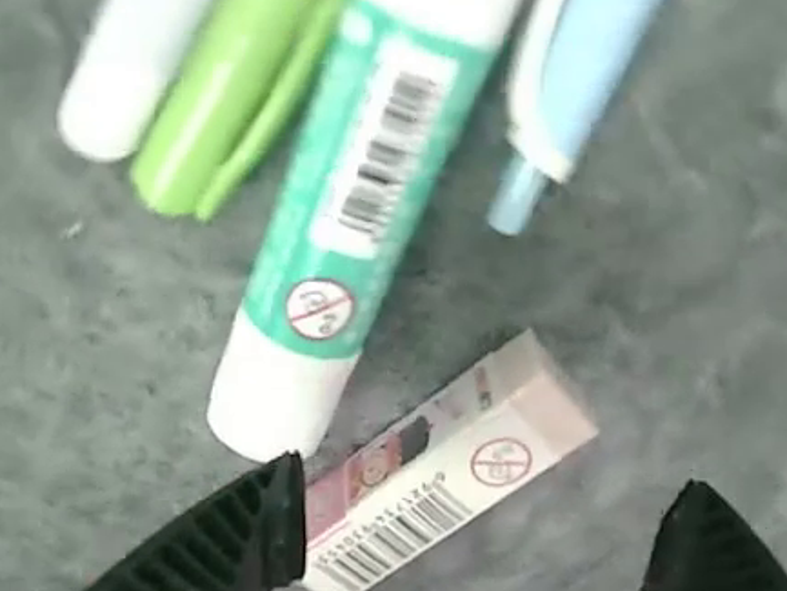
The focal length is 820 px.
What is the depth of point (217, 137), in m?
0.110
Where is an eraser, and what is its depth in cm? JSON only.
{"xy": [449, 464], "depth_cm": 13.2}
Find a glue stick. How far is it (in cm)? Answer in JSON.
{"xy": [369, 175], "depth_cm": 10.6}
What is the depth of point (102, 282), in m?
0.133
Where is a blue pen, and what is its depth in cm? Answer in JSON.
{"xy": [586, 48], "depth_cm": 10.3}
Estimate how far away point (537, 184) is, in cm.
11.6
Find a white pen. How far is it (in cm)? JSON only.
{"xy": [149, 28], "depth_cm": 10.4}
